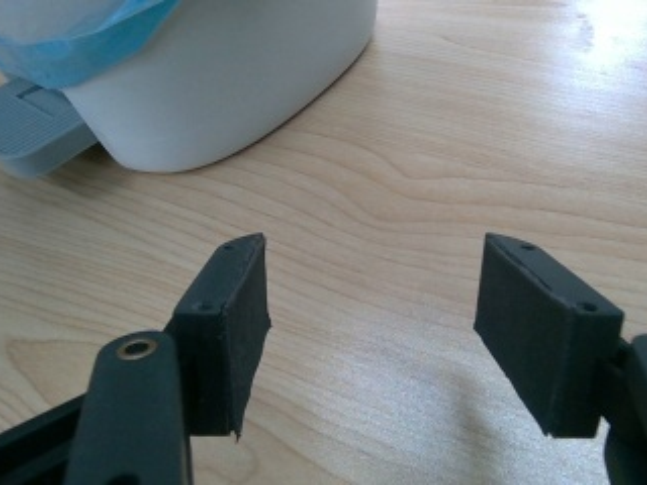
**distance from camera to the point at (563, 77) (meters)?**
About 0.202 meters

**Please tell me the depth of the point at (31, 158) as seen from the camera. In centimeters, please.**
About 17.2 centimeters

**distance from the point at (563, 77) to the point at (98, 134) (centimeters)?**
About 20.8 centimeters

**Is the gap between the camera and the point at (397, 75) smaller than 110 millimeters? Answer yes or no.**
No

